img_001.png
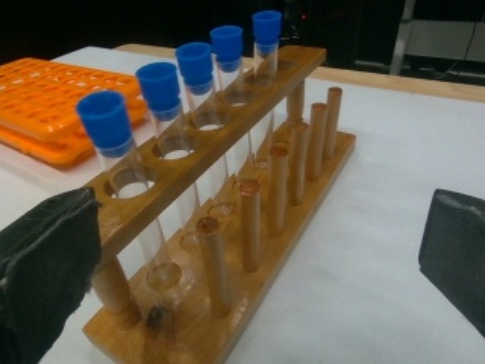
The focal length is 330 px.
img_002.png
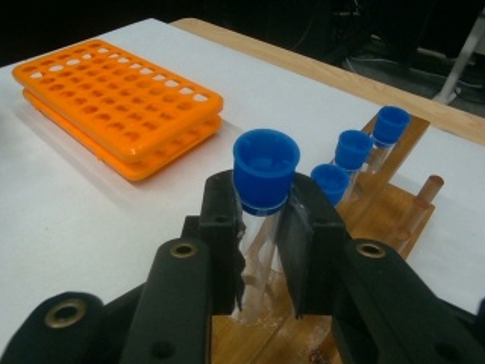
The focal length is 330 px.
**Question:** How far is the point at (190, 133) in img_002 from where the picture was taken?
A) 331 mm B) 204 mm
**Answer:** A

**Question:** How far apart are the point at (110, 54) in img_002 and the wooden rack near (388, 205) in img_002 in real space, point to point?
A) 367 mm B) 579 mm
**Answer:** A

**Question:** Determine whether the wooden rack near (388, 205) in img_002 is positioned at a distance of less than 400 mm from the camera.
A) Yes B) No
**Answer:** A

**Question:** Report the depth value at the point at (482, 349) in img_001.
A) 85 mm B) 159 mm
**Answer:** B

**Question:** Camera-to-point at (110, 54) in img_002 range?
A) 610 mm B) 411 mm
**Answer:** B

